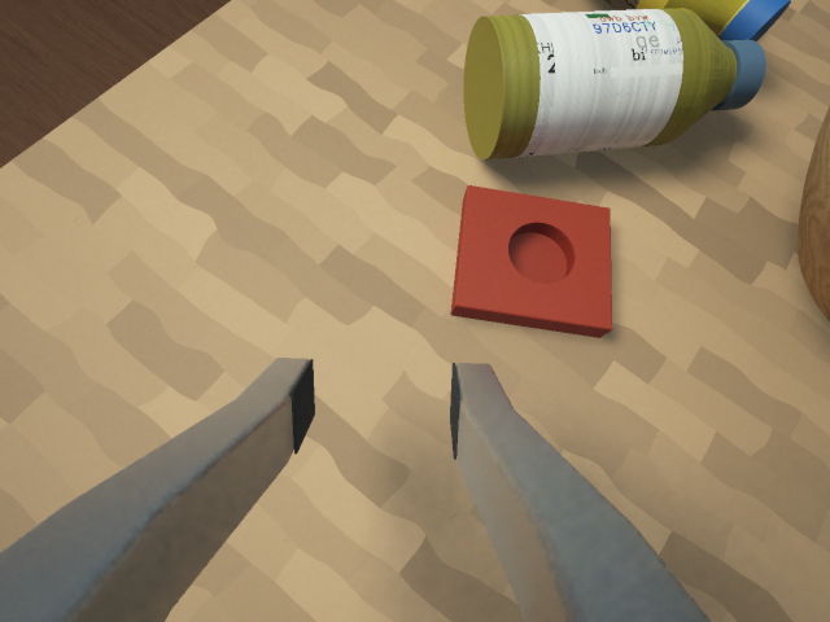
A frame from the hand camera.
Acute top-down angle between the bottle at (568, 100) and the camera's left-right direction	10 deg
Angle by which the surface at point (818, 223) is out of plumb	31 deg
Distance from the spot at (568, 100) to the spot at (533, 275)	2.8 inches
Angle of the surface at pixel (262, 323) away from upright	90 deg
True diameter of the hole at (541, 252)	1.2 inches
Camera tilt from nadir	21 deg
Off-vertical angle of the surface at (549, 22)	76 deg
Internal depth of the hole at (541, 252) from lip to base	0.4 inches
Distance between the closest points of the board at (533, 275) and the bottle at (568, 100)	0.5 inches
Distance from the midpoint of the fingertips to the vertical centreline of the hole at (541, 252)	3.8 inches
